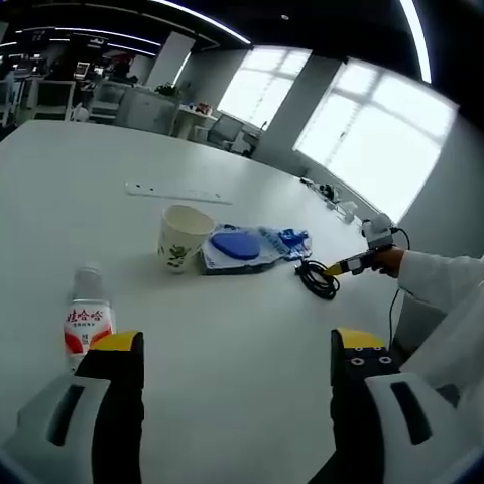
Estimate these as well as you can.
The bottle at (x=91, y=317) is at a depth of 13.9 cm.
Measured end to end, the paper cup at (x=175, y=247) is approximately 8.8 cm.
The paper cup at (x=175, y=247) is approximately 6.0 cm in width.
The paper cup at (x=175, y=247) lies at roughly 26.9 cm from the camera.
